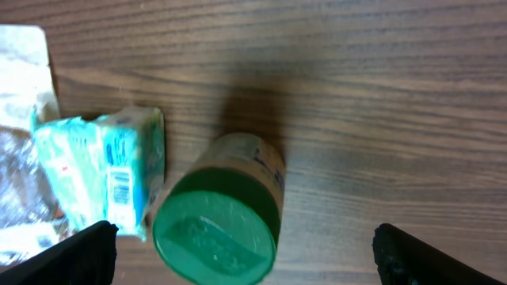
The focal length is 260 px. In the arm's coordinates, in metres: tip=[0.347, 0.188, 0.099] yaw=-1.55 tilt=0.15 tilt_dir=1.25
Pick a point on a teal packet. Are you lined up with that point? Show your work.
Teal packet: pixel (103, 153)
Spot straight below the gripper: (264, 168)
Gap right in the image ≈ -0.102 m
Gap up in the image ≈ 0.000 m
Image right, in the arm's axes = (cos(yaw), sin(yaw)) = (cos(-1.55), sin(-1.55)) = (0.021, -1.000)
Image up, in the arm's axes = (-sin(yaw), cos(yaw)) = (1.000, 0.021)
Move = gap right × image right + gap up × image up = -0.102 × (0.021, -1.000) + 0.000 × (1.000, 0.021) = (-0.002, 0.102) m
New position = tip + move = (0.347, 0.188) + (-0.002, 0.102) = (0.345, 0.290) m
Length of the move = √((-0.002)² + 0.102²) = 0.102 m
Lined up (within 0.02 m)? 0.102 ≥ 0.02, so no
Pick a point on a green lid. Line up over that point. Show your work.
Green lid: pixel (217, 218)
Spot straight below the gripper: (264, 168)
Gap right in the image ≈ -0.019 m
Gap up in the image ≈ -0.013 m
Image right, in the arm's axes = (cos(yaw), sin(yaw)) = (cos(-1.55), sin(-1.55)) = (0.021, -1.000)
Image up, in the arm's axes = (-sin(yaw), cos(yaw)) = (1.000, 0.021)
Move = gap right × image right + gap up × image up = -0.019 × (0.021, -1.000) + (-0.013) × (1.000, 0.021) = (-0.013, 0.019) m
New position = tip + move = (0.347, 0.188) + (-0.013, 0.019) = (0.334, 0.207) m
Length of the move = √((-0.013)² + 0.019²) = 0.023 m
Lined up before the move (within 0.02 m)? 0.023 ≥ 0.02, so no
